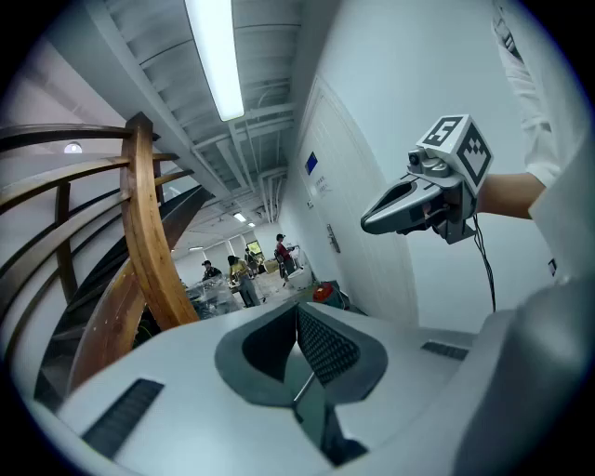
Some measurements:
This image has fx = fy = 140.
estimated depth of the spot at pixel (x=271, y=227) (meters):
4.68
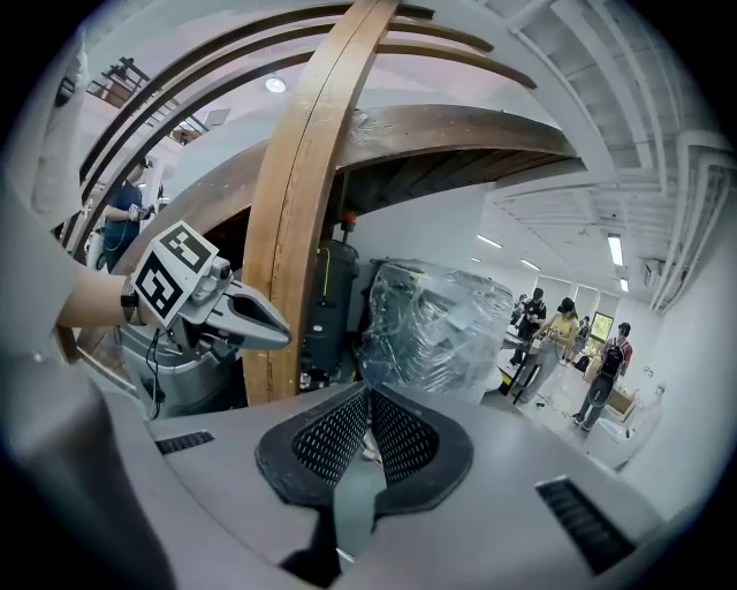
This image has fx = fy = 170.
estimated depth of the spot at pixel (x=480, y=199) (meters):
1.89
